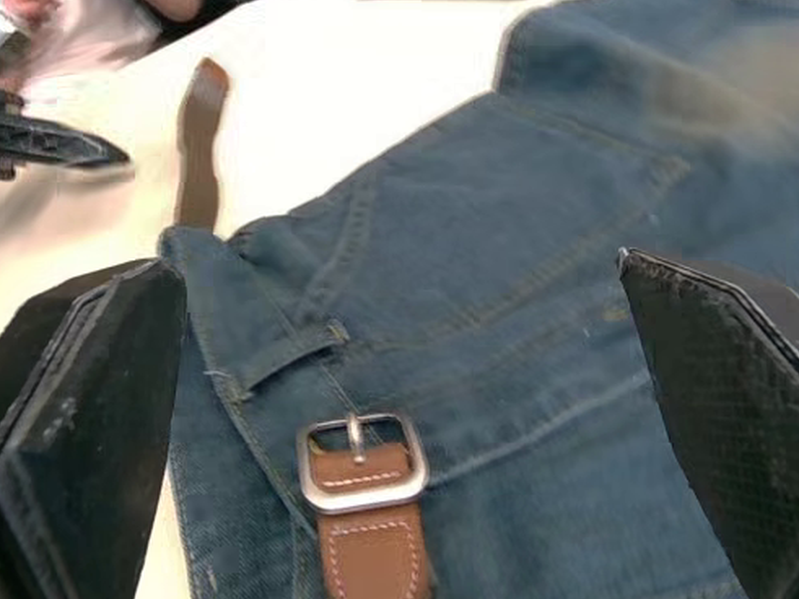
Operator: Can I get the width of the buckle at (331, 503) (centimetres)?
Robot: 4.3
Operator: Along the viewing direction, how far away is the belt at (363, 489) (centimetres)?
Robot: 20.3
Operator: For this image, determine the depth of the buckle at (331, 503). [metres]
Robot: 0.200
